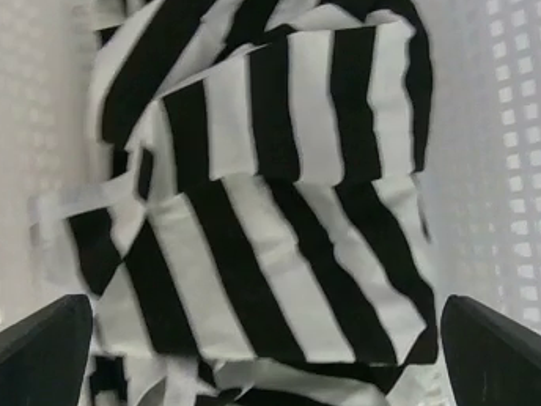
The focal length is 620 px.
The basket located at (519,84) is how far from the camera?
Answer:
0.287 metres
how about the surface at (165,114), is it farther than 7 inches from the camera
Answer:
Yes
